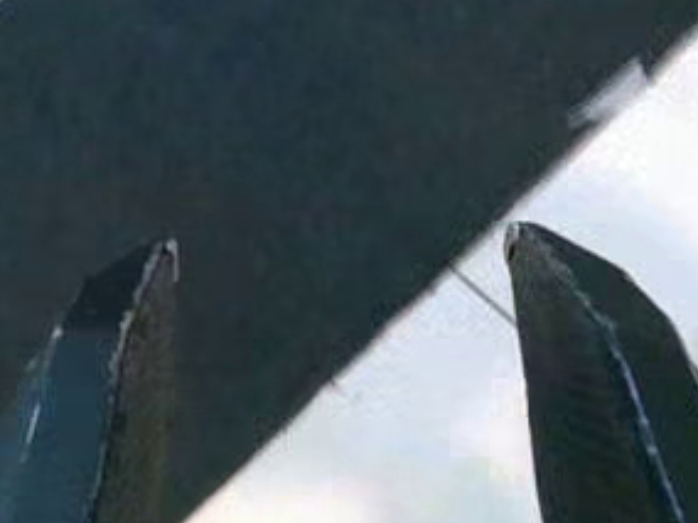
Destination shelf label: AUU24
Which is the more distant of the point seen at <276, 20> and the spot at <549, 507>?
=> The point seen at <276, 20>.
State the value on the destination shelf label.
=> The destination shelf label is AUU24.
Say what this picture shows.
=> Two dark gripper fingers reach up into view in front of a large dark surface with a straight edge and a bright whitish area beside it.
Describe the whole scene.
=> A large dark area fills the upper left, and its straight edge runs diagonally from the lower left to the upper right, with a bright, blurry whitish area on the other side. Two dark, pointed gripper fingers stick up from the bottom, one on the left and one on the right. A small pale patch sits on the diagonal edge near the upper right, and a thin dark line runs from the edge towards the right finger.
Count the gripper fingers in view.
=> Two gripper fingers.
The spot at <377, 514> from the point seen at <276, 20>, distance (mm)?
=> 452 mm.
